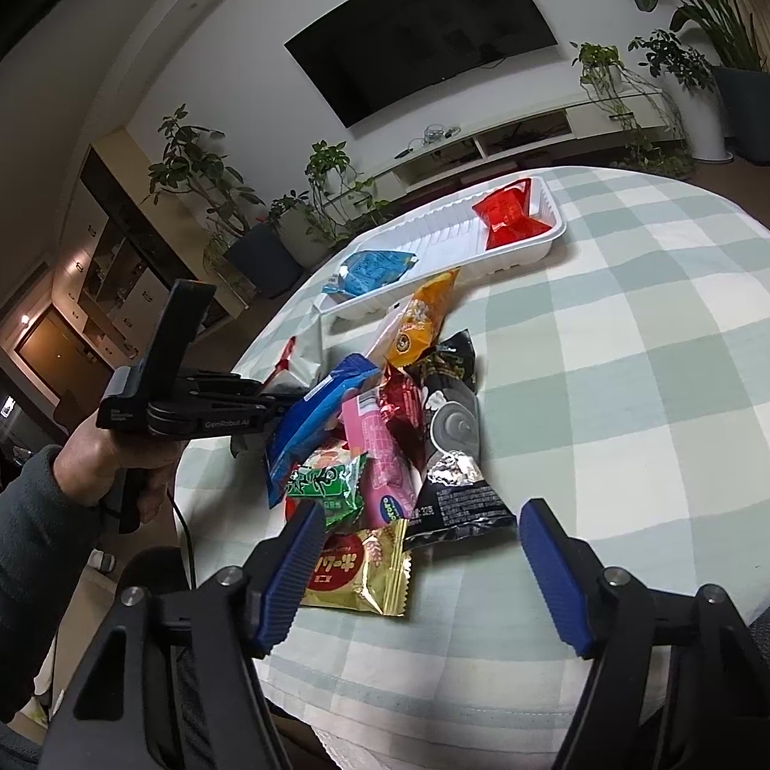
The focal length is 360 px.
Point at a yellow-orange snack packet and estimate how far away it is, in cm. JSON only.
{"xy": [420, 324], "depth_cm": 25.9}
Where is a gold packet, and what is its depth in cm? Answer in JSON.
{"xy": [361, 570], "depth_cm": 16.2}
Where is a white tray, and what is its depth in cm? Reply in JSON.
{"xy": [447, 236], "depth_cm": 44.0}
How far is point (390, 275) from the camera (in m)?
0.405
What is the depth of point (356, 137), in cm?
185.8
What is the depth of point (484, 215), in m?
0.347
